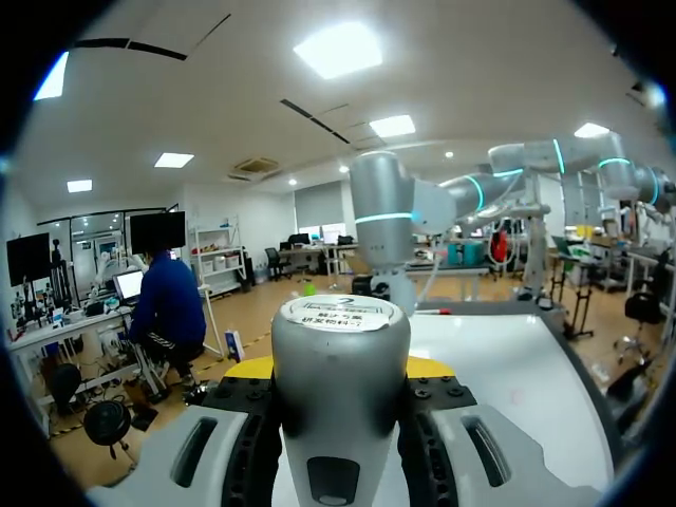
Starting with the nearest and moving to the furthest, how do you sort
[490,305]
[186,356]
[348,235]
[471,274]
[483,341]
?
[483,341], [490,305], [186,356], [471,274], [348,235]

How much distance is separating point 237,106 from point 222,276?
3558 millimetres

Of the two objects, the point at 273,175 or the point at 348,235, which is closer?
the point at 273,175

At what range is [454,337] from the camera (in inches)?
20.42

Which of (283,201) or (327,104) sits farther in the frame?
(283,201)

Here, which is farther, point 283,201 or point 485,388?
point 283,201

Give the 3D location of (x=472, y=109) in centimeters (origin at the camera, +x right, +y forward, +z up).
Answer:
(175.9, 214.2, 207.9)

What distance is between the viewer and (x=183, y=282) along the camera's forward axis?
45.53 inches

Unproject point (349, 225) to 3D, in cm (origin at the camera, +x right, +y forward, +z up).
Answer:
(13.6, 556.9, 90.5)

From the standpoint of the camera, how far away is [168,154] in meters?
2.332

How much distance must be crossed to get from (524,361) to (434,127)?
3.602 m

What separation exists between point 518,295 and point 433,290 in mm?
1522

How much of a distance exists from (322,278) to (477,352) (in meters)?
4.932

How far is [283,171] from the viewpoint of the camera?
451.1 cm

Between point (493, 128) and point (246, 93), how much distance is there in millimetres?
3604

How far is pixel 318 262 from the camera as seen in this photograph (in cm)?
568.2

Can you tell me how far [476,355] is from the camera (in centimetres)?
41.6

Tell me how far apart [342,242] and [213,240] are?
3.020m

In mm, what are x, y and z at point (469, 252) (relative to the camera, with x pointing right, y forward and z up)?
(928, 1467, 64)

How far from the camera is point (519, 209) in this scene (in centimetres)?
146.5

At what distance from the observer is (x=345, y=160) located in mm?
4220

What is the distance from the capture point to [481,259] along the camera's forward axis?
5.059ft

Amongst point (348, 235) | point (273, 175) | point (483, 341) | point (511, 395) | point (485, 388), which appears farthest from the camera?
point (348, 235)
